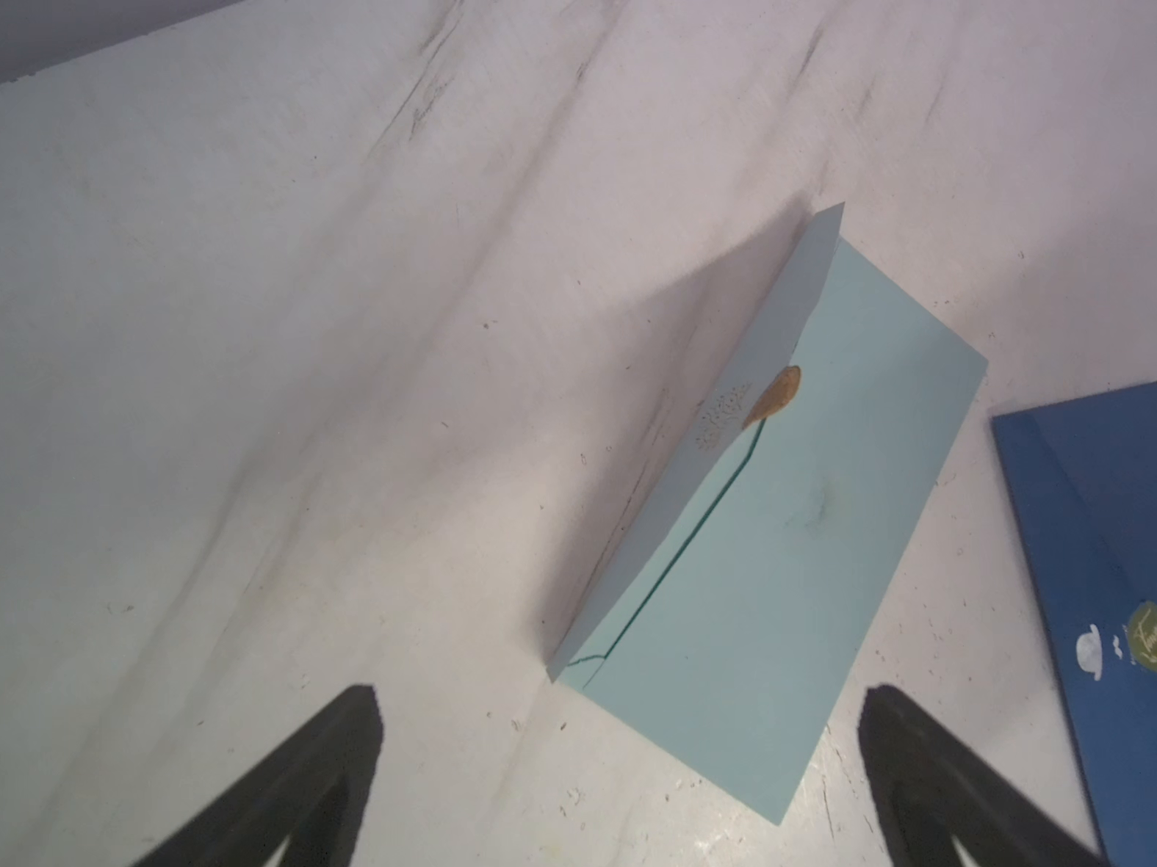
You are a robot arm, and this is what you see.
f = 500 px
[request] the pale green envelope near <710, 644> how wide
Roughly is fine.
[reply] Roughly 111 mm.
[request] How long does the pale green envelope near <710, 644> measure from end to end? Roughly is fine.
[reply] Roughly 221 mm.
